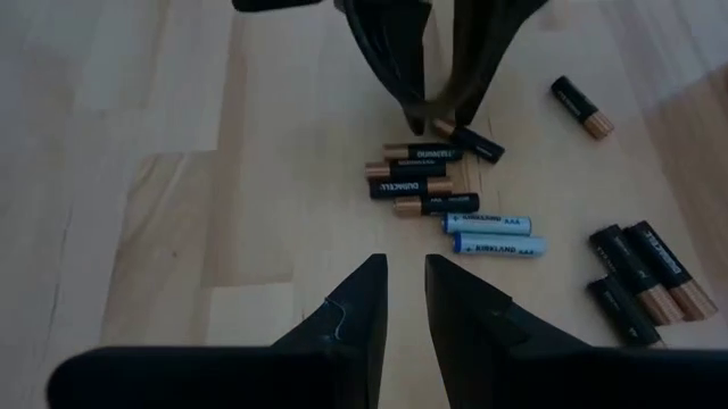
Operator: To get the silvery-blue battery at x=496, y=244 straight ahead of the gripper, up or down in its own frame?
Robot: down
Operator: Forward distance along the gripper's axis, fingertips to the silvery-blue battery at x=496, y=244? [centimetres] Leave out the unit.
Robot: 6.6
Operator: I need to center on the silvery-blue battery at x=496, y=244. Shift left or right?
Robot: right
